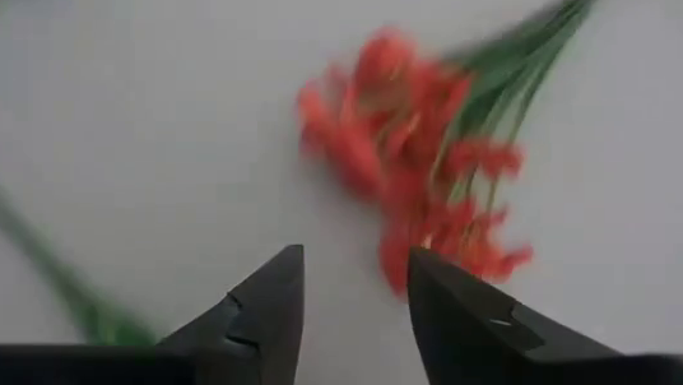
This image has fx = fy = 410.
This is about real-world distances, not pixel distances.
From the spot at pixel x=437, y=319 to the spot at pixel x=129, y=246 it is 6.2 inches.
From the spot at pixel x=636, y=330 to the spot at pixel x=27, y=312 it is 11.1 inches.
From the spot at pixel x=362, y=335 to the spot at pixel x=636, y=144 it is 7.0 inches.
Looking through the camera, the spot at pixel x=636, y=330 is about 8.0 inches away.
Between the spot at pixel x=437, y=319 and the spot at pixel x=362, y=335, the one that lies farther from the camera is the spot at pixel x=362, y=335.
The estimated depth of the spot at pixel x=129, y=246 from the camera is 7.4 inches.
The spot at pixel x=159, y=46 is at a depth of 8.5 inches.
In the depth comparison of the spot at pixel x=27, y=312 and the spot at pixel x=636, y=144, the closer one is the spot at pixel x=27, y=312.
